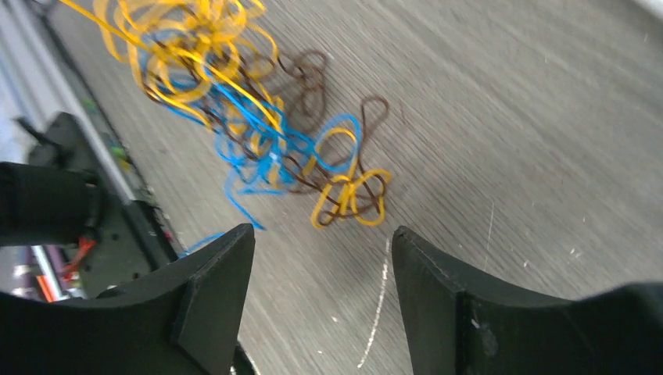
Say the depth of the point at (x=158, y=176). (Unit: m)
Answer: approx. 0.280 m
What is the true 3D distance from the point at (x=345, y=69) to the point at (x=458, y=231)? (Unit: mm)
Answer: approx. 127 mm
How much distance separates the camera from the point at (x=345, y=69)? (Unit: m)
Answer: approx. 0.227 m
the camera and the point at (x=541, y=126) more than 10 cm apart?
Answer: yes
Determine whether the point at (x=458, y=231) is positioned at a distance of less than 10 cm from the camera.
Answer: no
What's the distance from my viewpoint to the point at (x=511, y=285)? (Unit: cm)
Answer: approx. 8.3 cm
